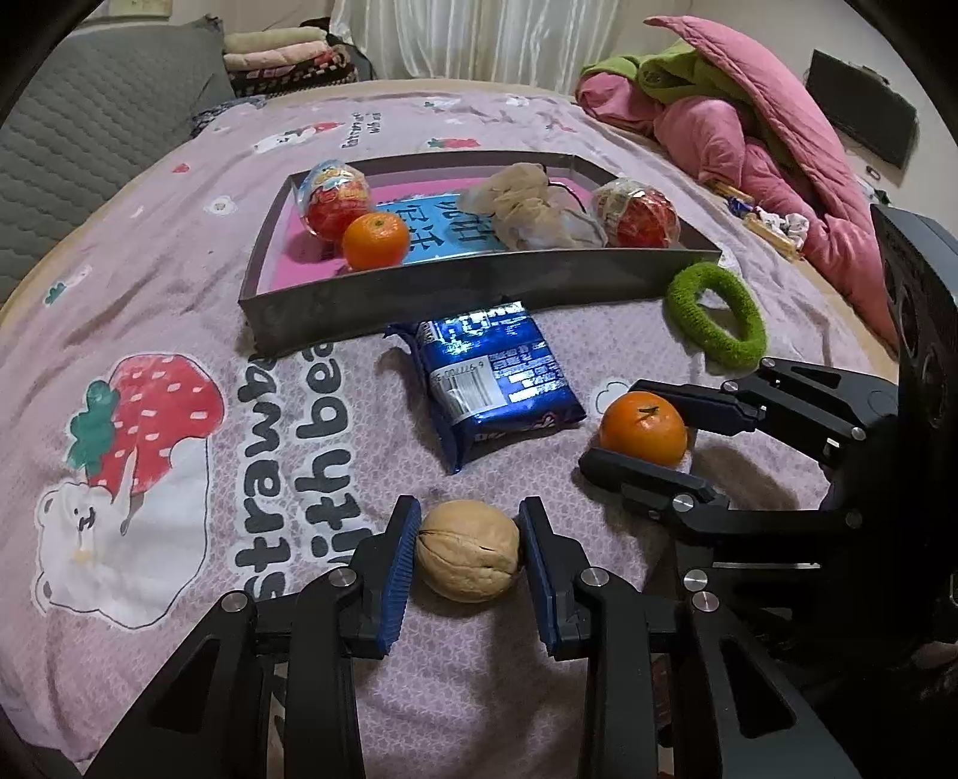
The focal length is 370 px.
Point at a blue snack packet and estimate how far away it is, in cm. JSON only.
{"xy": [500, 383], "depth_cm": 14.4}
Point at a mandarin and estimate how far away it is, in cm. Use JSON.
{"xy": [644, 427], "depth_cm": 12.8}
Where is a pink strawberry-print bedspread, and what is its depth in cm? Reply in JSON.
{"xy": [179, 287], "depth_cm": 20.0}
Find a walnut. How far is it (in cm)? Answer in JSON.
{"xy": [469, 559], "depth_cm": 9.6}
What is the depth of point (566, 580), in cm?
7.9
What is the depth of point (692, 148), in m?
0.494
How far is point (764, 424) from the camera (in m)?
0.119
